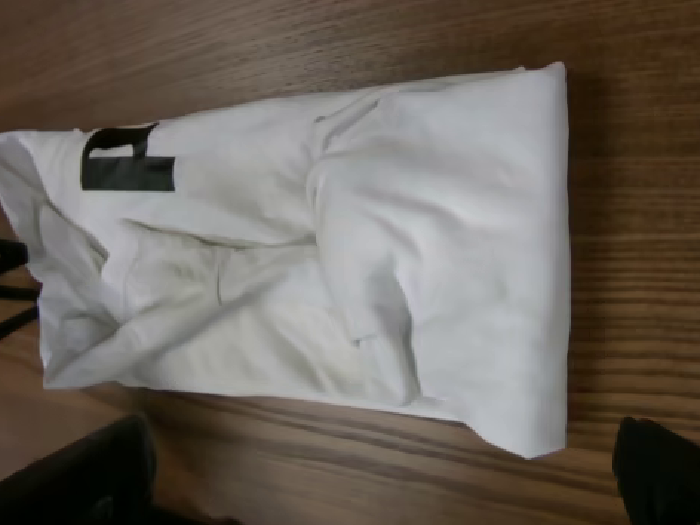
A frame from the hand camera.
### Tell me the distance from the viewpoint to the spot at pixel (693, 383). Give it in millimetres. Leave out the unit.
192

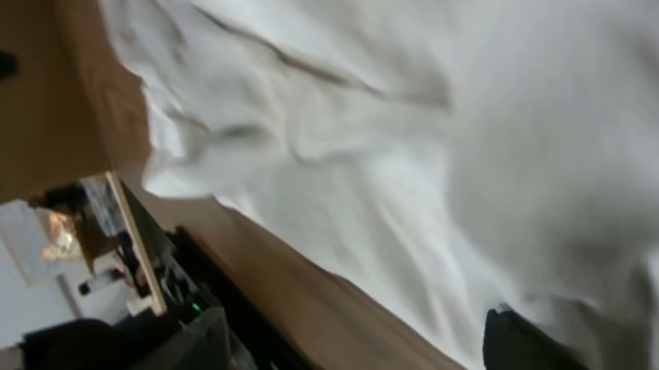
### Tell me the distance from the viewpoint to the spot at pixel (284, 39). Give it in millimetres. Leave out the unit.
163

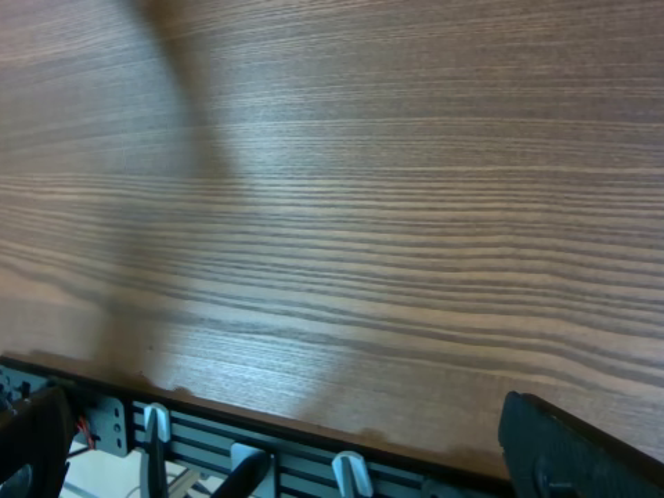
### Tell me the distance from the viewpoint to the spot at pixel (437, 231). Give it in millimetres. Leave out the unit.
337

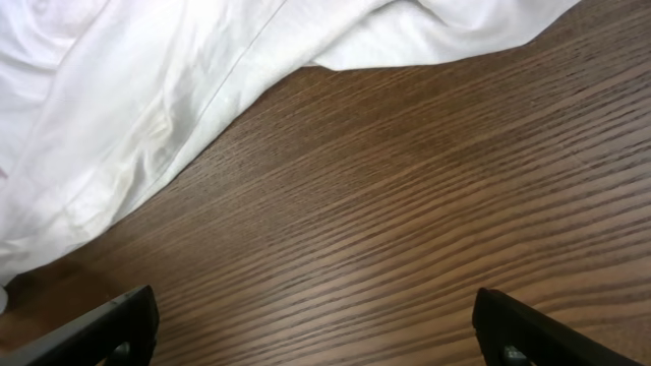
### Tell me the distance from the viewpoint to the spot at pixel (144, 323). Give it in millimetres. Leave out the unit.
88

